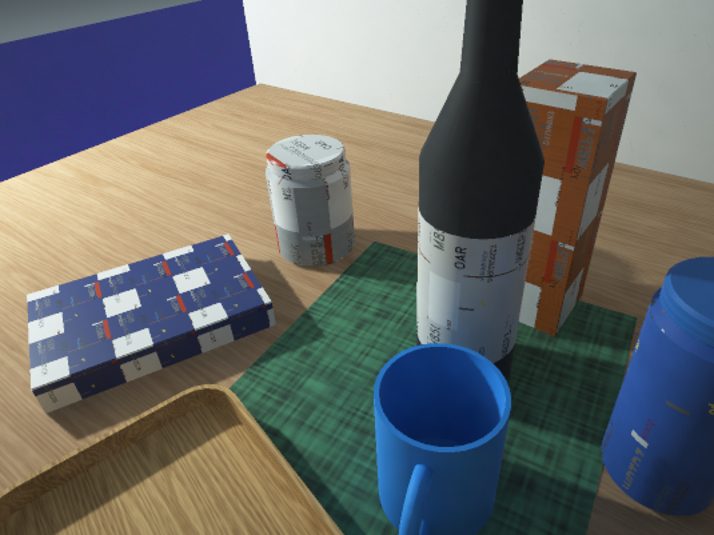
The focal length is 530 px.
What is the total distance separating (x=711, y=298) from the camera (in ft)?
0.84

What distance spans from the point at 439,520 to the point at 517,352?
177 millimetres

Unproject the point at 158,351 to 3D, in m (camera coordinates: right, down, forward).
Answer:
(-0.161, 0.068, 0.441)

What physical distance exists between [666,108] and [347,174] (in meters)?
0.43

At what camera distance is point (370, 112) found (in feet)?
2.96

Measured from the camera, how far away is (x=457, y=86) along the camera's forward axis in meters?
0.29

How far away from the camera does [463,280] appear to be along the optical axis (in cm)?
33.5

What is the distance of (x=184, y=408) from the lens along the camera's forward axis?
0.41 m

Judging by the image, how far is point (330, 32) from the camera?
2.924 feet

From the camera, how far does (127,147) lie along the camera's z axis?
828 mm

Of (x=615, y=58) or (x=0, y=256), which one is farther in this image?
(x=615, y=58)

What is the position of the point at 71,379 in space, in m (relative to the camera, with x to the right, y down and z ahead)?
(-0.216, 0.085, 0.417)

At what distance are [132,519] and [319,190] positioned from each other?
295 mm

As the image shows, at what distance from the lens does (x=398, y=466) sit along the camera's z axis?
0.950ft

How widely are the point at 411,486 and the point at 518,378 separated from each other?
0.608 feet

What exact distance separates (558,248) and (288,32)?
733 mm

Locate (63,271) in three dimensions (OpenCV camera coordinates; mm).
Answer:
(-307, 4, 572)

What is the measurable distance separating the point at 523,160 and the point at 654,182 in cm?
47.0

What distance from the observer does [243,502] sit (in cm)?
35.0
